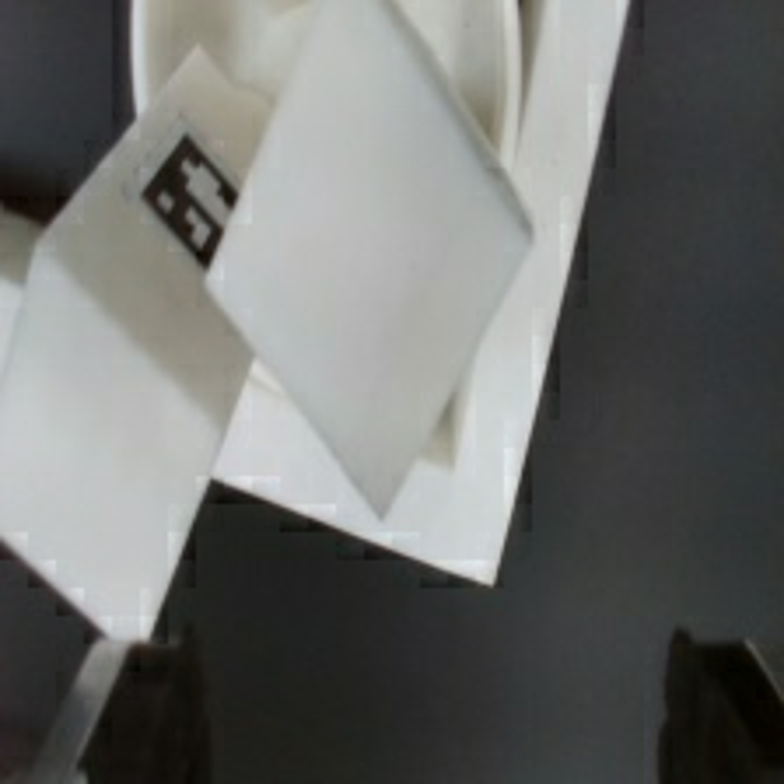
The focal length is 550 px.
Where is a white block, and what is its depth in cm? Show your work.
Pixel: (372, 239)
Endpoints: (243, 199), (495, 303)
Size in the image = √((495 − 243)² + (303 − 199)²) = 273 px
Actual size ≈ 3.8 cm
Depth = focal length × actual size / size in the image = 550 × 3.8 / 273 = 7.7 cm
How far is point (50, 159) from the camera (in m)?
0.18
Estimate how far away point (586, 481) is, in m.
0.20
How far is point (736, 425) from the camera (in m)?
0.20
